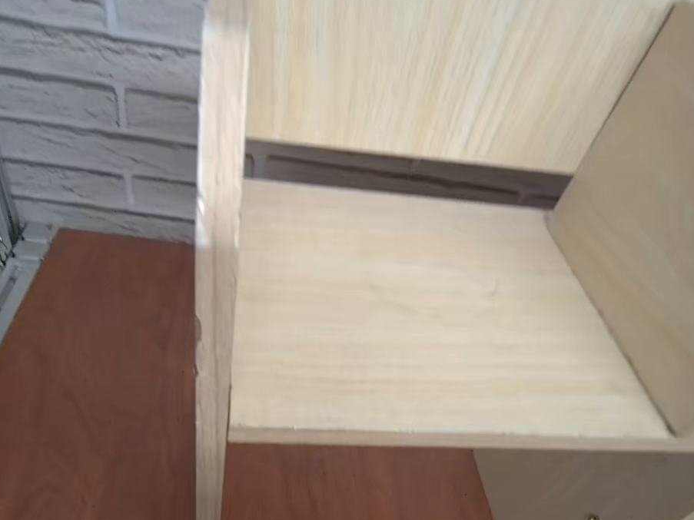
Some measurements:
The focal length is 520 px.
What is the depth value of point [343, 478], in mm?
approx. 437 millimeters
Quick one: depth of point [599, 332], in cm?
approx. 27.2 centimeters
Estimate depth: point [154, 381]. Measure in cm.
approx. 46.7 centimeters
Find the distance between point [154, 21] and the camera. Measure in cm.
approx. 50.1 centimeters
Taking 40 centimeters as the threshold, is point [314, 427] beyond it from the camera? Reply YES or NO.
NO
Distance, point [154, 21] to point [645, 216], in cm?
approx. 44.5 centimeters
